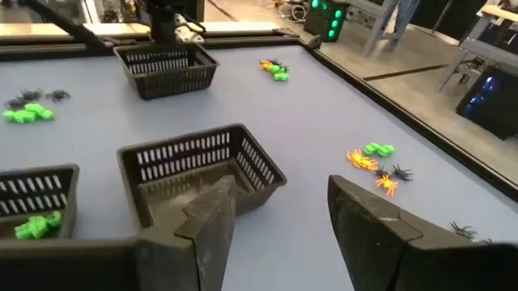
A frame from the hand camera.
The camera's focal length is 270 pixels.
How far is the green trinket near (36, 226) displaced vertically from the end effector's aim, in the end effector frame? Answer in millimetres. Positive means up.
-103
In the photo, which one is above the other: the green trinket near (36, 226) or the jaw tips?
the jaw tips
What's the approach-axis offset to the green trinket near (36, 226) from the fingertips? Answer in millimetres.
109
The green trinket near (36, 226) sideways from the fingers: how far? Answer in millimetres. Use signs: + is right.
-220
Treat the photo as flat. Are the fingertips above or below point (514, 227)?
above
